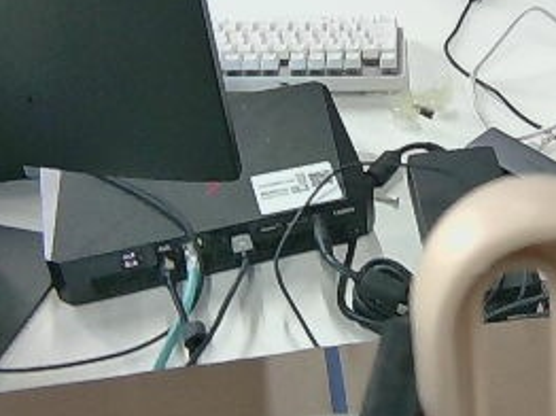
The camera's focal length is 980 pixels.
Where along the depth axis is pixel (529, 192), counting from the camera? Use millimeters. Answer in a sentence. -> Looking through the camera, pixel (529, 192) is about 125 millimeters away.
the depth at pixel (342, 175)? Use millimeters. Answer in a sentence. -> As far as I can tell, pixel (342, 175) is 834 millimeters from the camera.
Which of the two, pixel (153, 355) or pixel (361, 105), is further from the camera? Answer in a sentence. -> Looking at pixel (153, 355) and pixel (361, 105), the one further back is pixel (361, 105).
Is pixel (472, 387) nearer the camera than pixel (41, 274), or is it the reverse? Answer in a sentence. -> Comparing pixel (472, 387) with pixel (41, 274), the nearer to the camera is pixel (472, 387).
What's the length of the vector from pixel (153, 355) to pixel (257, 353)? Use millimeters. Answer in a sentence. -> The estimated distance from pixel (257, 353) to pixel (153, 355) is 77 millimeters.
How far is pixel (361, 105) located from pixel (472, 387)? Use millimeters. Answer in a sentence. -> The real-world distance between pixel (361, 105) and pixel (472, 387) is approximately 841 millimeters.
